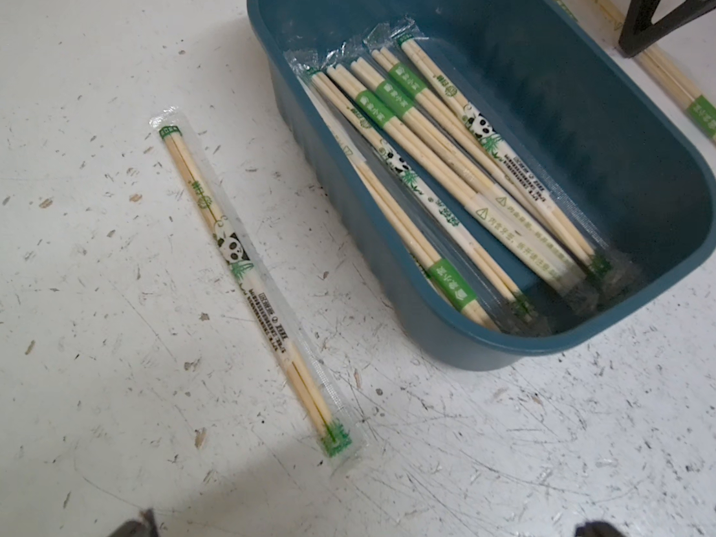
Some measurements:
depth of the spot at pixel x=477, y=232
Use mm.
254 millimetres
In the actual world, the spot at pixel x=297, y=294 is how far from the spot at pixel x=477, y=232, in mm?
110 millimetres
Is it the case that the spot at pixel x=297, y=294 is closer to the camera than the spot at pixel x=316, y=71? Yes or no?
Yes
Does the spot at pixel x=61, y=117 fall at a range of less than 570 millimetres from the camera? Yes or no?
Yes
Tell me the distance from the viewpoint to the spot at pixel x=603, y=0. Use mm.
375 millimetres
Give the depth of the spot at pixel x=526, y=427 relative to the camera. Use mm.
207 millimetres
